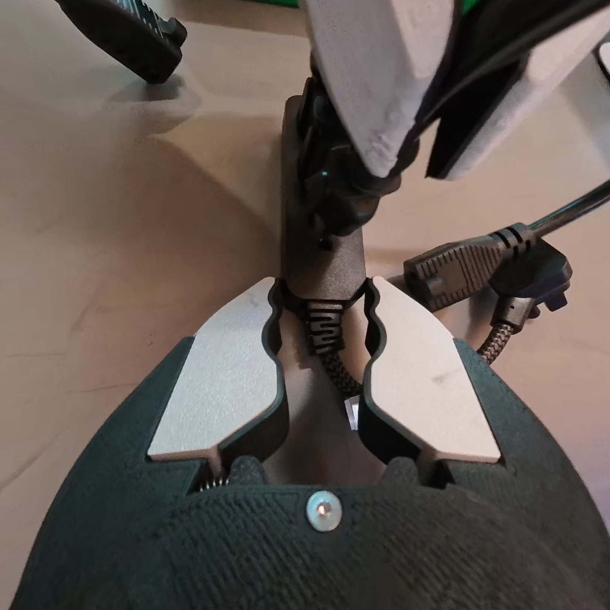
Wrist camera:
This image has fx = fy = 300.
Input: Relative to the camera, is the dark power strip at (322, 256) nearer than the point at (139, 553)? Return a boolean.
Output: False
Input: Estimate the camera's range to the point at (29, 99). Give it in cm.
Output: 16.3
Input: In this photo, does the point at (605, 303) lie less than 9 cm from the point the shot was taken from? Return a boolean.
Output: False
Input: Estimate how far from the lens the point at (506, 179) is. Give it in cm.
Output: 20.8
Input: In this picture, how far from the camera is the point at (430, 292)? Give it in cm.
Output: 13.9
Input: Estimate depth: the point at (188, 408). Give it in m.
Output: 0.074
